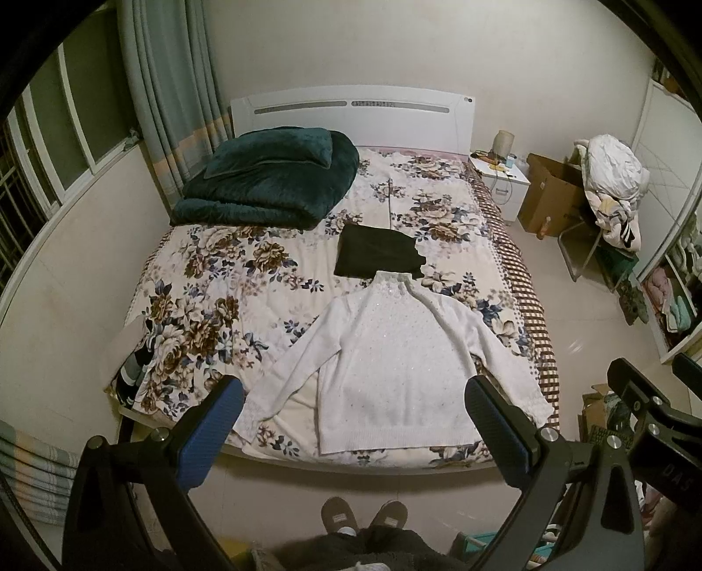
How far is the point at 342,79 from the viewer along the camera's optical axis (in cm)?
134.0

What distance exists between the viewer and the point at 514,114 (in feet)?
4.526

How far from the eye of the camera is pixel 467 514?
0.774 metres

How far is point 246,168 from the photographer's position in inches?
43.61

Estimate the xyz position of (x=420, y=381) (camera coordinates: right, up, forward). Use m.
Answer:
(0.176, -0.231, 0.693)

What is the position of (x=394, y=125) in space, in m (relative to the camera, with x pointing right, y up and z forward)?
(0.260, 1.161, 1.549)

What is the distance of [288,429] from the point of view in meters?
0.627

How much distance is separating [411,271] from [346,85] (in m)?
1.377

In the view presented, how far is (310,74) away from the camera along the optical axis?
4.262 ft

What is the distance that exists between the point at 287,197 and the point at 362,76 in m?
1.123

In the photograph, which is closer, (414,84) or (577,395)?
(577,395)

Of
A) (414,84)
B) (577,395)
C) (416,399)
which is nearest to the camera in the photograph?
(416,399)

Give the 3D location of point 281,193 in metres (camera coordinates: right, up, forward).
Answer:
(-0.312, 0.431, 1.035)

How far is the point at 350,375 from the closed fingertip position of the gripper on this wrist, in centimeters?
60.4

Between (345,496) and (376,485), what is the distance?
0.435 feet

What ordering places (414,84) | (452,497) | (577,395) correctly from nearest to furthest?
(452,497) → (577,395) → (414,84)

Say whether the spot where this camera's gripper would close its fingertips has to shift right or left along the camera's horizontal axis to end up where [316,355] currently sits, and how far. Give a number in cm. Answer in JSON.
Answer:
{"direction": "left", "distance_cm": 11.3}

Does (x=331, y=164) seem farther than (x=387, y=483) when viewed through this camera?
Yes

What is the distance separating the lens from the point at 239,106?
1.418 metres

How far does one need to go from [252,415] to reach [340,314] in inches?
15.65

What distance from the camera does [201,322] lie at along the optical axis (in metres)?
0.803

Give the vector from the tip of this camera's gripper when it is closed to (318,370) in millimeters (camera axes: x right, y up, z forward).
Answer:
(-104, -170, 595)

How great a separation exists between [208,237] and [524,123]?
2.239 m

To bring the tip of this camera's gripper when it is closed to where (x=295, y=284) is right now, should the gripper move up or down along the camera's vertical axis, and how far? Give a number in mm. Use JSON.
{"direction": "up", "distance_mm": 76}

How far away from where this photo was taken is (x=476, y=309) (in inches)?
32.97

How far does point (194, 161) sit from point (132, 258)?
2.451ft
